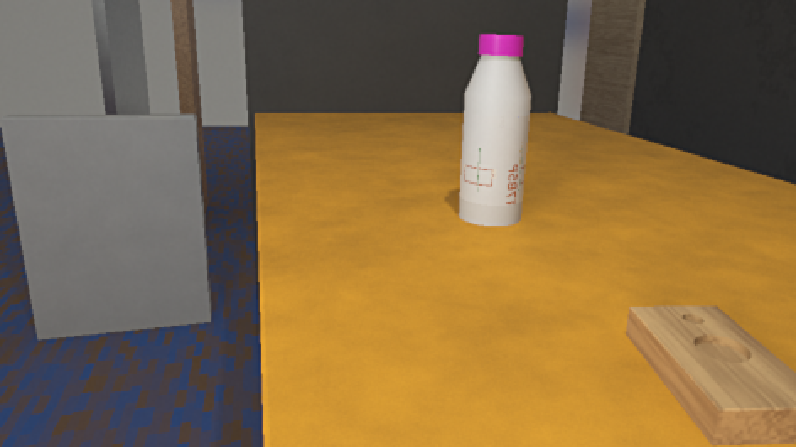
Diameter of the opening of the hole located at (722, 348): 21 mm
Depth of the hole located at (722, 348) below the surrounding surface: 4 mm
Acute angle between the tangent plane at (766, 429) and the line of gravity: 0°
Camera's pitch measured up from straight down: 71°
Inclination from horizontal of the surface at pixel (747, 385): 0°
